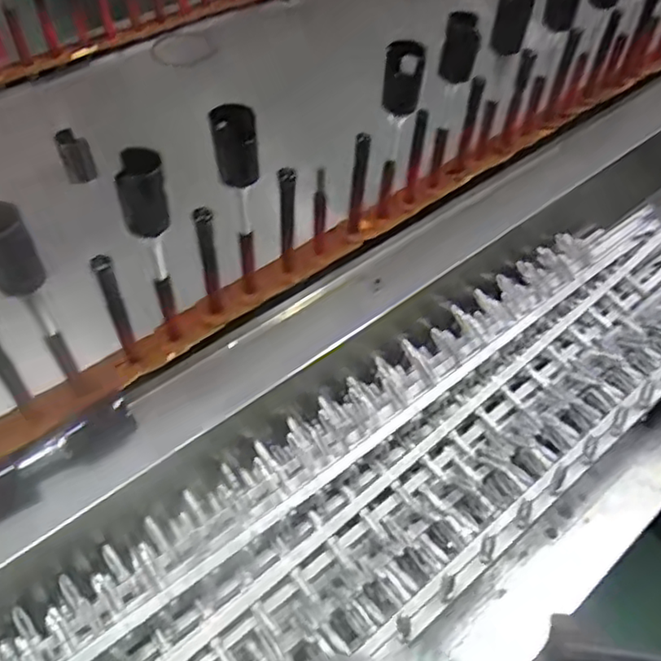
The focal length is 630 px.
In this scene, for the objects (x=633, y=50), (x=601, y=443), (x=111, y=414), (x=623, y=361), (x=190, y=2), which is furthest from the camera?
(x=190, y=2)

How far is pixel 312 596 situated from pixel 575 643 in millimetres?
269

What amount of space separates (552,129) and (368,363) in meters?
0.484

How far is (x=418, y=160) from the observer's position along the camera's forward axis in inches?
31.28

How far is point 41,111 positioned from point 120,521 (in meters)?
0.718

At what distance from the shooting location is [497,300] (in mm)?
835

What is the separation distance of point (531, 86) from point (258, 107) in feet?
1.538

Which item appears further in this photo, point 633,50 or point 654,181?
point 654,181

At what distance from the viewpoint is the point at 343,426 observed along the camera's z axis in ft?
2.348

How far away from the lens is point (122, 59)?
1056 millimetres

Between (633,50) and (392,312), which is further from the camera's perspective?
(633,50)

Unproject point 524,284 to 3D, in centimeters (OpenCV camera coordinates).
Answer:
(26.4, -6.3, 85.5)

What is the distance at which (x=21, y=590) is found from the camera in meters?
0.624

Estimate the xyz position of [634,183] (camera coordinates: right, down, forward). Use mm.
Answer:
(580, -280, 1200)

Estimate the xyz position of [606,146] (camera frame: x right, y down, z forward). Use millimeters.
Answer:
(516, -344, 1174)

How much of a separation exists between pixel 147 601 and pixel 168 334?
0.263 meters

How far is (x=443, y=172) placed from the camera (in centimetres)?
84.2

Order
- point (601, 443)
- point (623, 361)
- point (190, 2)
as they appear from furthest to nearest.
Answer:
point (190, 2) → point (623, 361) → point (601, 443)

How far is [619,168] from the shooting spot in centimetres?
119.6

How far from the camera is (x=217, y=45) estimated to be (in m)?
1.057

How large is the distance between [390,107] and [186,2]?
0.659 meters

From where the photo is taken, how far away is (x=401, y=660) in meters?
0.364
